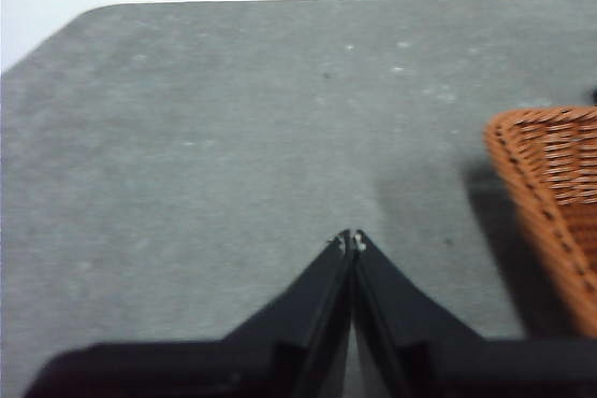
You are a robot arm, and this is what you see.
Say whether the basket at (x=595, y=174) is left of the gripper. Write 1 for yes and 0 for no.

0

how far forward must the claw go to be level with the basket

17.3 cm.

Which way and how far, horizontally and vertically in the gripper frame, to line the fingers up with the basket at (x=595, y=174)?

Right 15.6 cm, then down 5.4 cm.

